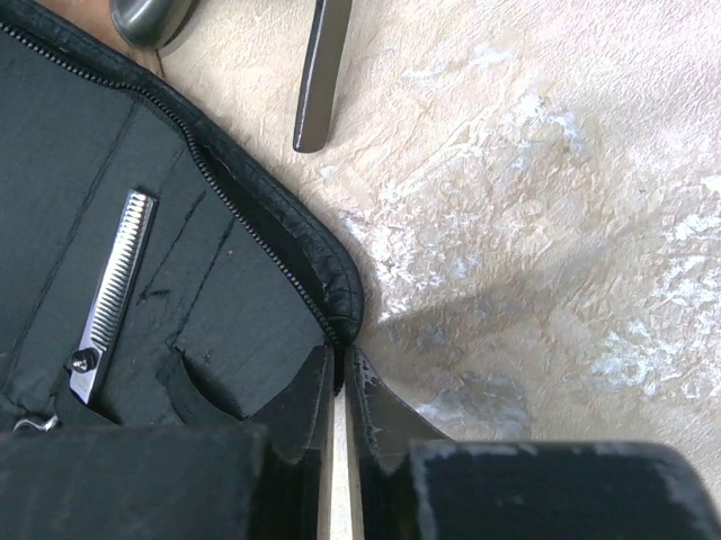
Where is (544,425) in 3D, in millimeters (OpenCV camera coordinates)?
(51, 43, 135)

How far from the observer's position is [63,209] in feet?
0.603

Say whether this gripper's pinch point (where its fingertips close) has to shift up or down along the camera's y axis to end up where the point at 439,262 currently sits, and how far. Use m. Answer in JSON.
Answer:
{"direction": "up", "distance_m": 0.030}

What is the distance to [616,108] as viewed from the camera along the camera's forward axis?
119 mm

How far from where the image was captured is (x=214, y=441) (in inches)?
1.29

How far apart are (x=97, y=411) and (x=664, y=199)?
0.207 m

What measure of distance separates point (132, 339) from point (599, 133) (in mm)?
170

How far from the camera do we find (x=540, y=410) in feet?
0.442

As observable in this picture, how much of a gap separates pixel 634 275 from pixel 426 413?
0.069 meters

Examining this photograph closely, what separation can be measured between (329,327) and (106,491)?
0.117 meters

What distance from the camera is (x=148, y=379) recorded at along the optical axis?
183 millimetres

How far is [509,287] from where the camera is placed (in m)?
0.134

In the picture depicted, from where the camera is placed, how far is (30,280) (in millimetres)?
193

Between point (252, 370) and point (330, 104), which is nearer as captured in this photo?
point (330, 104)

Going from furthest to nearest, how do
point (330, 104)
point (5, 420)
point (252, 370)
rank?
point (5, 420) > point (252, 370) > point (330, 104)

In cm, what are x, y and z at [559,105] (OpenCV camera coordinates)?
(5.0, -4.1, 12.3)

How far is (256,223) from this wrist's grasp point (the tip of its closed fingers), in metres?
0.050

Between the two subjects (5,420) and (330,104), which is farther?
(5,420)

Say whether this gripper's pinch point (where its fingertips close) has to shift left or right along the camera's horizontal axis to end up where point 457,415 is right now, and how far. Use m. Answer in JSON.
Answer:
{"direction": "right", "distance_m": 0.034}

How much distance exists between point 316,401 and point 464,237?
0.065 m

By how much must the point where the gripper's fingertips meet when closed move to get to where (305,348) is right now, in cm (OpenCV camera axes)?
(-1.2, -0.3, 1.1)

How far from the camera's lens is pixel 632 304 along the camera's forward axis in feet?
0.404

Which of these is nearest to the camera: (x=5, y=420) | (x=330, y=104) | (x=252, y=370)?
(x=330, y=104)

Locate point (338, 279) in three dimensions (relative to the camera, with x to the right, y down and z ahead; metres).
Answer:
(-0.007, 0.003, 0.149)

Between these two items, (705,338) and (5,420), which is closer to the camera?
(705,338)

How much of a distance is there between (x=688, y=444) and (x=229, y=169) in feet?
0.492

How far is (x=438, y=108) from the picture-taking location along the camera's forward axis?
134 mm
